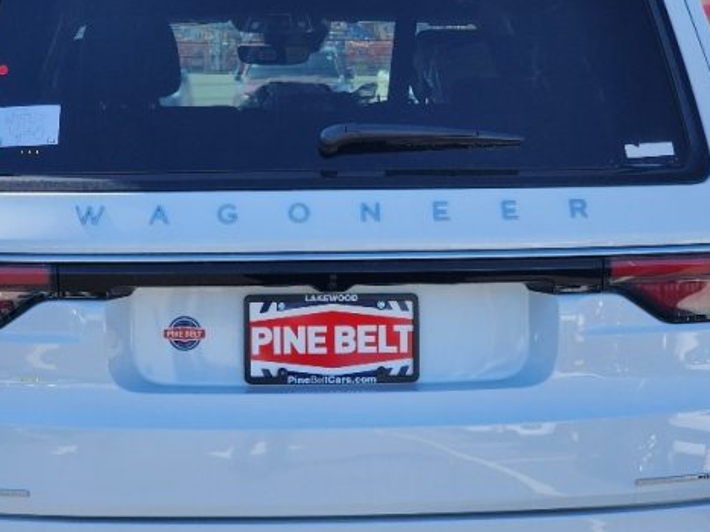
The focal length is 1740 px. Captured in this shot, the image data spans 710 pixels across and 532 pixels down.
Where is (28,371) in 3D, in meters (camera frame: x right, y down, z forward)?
(-0.63, 0.20, 3.35)

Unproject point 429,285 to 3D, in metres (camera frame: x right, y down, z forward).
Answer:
(0.14, 0.04, 3.39)

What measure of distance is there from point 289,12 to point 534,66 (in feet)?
1.74

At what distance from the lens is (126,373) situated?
3.37 meters

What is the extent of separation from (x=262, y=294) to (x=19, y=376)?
50 cm

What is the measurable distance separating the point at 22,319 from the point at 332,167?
68cm

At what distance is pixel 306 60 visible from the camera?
373 centimetres

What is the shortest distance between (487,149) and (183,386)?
77cm

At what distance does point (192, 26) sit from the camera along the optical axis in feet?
12.2

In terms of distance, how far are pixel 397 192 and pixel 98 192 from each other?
59cm

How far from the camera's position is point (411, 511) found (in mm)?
3380

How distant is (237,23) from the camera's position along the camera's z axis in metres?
3.71

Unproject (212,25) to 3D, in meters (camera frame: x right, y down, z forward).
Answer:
(-0.30, -0.51, 3.72)

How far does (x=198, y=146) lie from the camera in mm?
3489

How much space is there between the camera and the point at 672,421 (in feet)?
11.3

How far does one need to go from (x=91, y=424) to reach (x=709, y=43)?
4.98 feet

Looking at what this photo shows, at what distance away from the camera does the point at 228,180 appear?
11.2ft

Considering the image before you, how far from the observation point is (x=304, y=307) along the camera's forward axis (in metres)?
3.38
